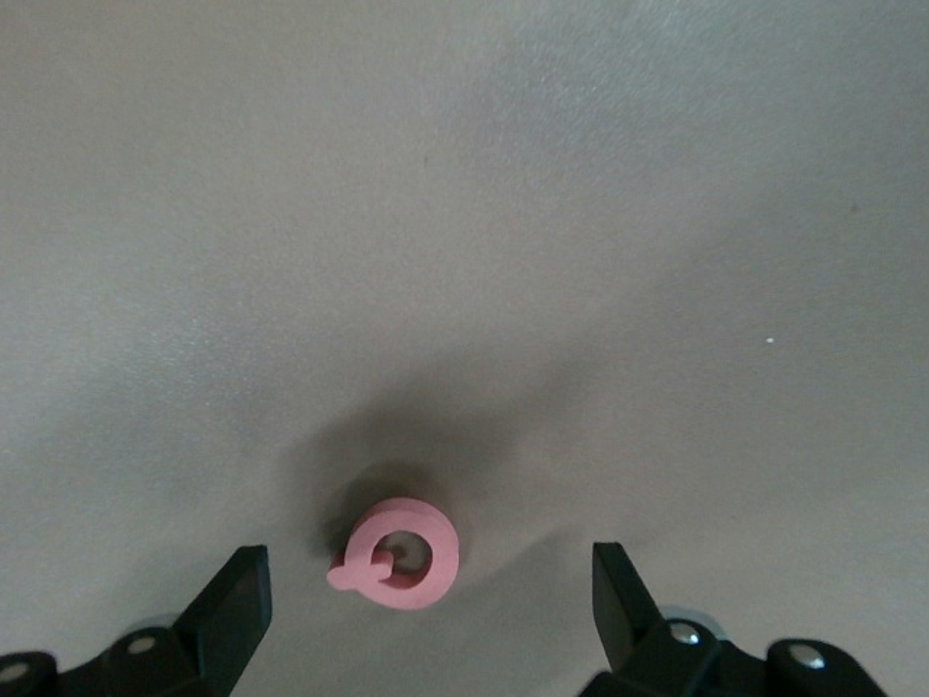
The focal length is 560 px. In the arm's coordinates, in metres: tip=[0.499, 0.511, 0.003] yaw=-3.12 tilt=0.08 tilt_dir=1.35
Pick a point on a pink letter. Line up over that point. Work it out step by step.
Pink letter: pixel (397, 552)
Where the gripper would land: (430, 555)
Error right in the picture ≈ -0.010 m
Error up in the picture ≈ 0.000 m
Picture right, in the arm's axes = (cos(yaw), sin(yaw)) = (cos(-3.12), sin(-3.12)) = (-1.000, -0.022)
Picture up, in the arm's axes = (-sin(yaw), cos(yaw)) = (0.022, -1.000)
Move = error right × picture right + error up × picture up = -0.010 × (-1.000, -0.022) + 0.000 × (0.022, -1.000) = (0.010, 0.000) m
Goal = tip + move = (0.499, 0.511) + (0.010, 0.000) = (0.509, 0.511) m
Distance to move = √(0.010² + 0.000²) = 0.010 m
Lined up before the move (within 0.02 m)? 0.010 < 0.02, so yes
